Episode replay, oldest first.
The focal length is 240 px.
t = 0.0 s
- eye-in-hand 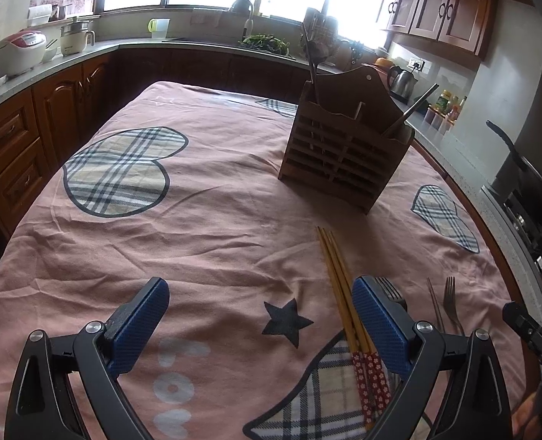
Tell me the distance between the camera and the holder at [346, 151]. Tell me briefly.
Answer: About 0.276 m.
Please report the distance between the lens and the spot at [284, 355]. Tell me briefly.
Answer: Roughly 0.163 m.
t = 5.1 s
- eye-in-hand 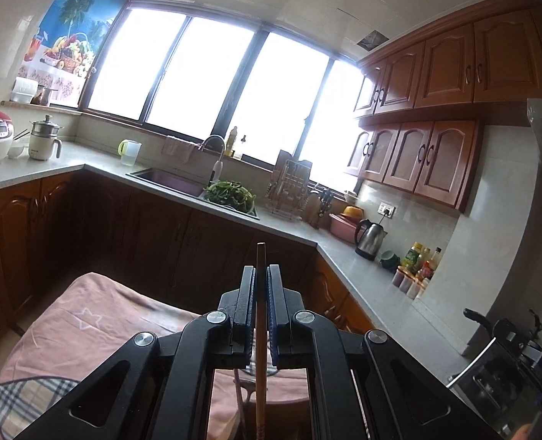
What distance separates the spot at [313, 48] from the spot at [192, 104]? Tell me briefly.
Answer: Straight line: 1.153 m.
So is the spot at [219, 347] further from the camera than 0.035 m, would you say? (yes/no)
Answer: Yes
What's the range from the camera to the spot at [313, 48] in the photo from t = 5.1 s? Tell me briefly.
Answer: I'd estimate 1.645 m.
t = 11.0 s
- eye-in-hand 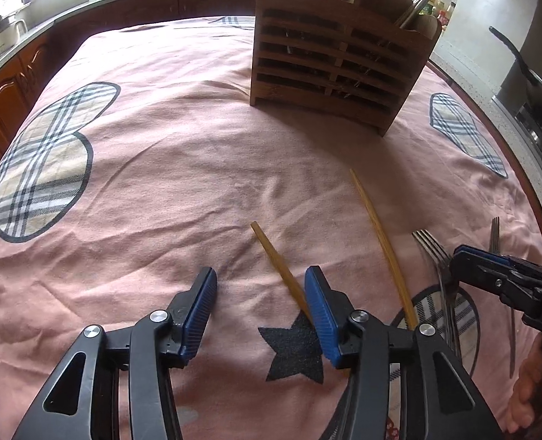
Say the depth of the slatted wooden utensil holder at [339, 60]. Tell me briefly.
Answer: Looks like 0.154 m.
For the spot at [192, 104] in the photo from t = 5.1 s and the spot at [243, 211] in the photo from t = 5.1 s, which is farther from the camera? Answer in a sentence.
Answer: The spot at [192, 104] in the photo from t = 5.1 s is more distant.
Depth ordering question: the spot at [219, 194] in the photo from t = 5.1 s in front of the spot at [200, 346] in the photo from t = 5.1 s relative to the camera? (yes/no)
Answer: No
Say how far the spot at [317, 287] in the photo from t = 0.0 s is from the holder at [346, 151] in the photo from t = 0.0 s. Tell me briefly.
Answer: It's about 0.168 m.
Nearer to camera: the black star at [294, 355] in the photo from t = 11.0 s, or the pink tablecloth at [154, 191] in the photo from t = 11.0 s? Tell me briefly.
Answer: It's the black star.
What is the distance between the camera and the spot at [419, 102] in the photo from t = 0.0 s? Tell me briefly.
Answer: I'd estimate 0.253 m.
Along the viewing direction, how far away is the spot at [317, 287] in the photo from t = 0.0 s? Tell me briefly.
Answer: About 0.216 m.
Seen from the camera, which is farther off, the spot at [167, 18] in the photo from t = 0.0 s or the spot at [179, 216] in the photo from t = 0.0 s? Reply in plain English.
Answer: The spot at [167, 18] in the photo from t = 0.0 s, by depth.
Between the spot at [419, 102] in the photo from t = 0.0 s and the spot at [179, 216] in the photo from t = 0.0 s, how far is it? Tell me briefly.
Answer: 0.342 m or so.
